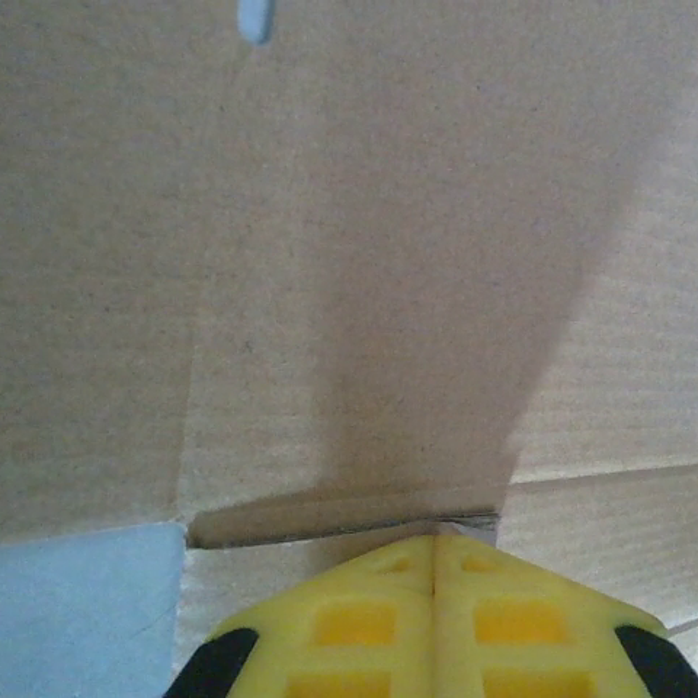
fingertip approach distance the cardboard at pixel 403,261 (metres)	0.007
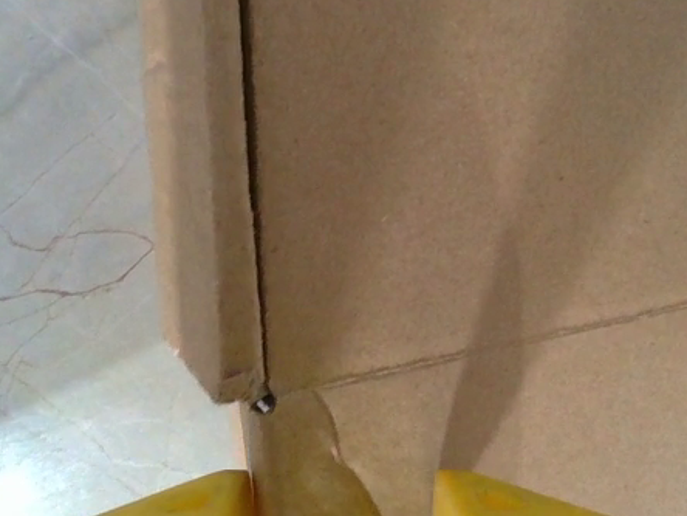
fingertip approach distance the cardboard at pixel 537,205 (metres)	0.016
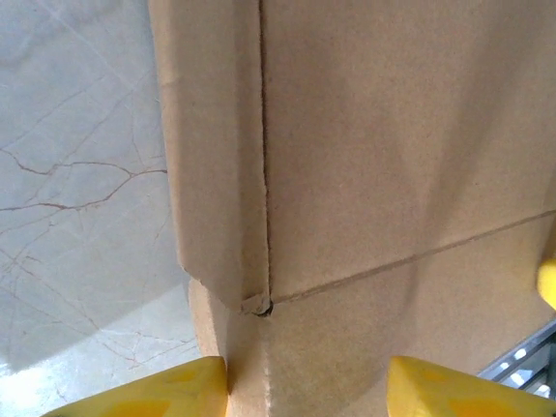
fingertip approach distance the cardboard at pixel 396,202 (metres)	0.016
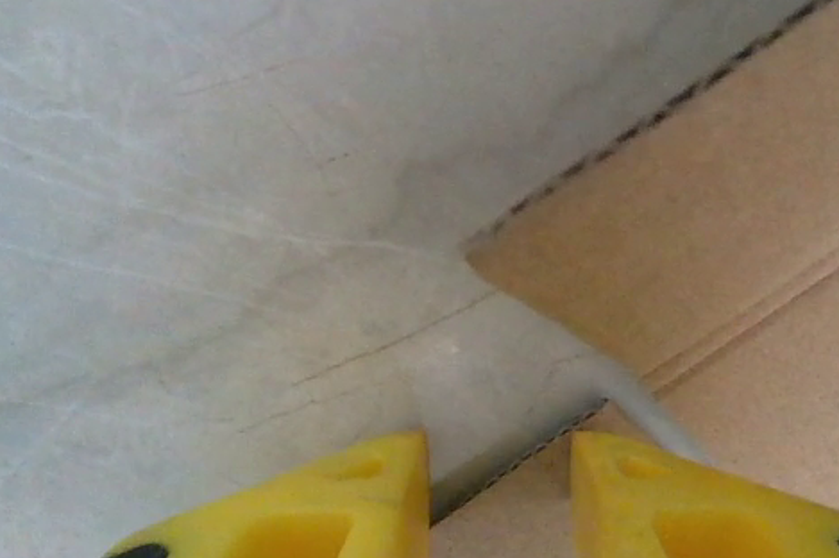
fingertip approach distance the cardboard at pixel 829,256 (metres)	0.009
